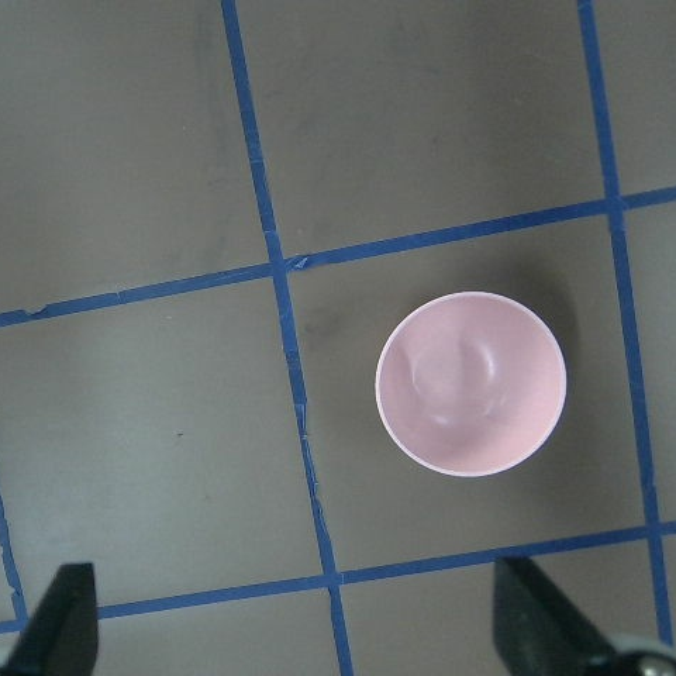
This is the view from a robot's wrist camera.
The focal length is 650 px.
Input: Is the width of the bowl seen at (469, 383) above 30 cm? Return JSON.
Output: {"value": false}
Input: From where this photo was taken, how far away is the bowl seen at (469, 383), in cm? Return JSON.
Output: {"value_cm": 45}
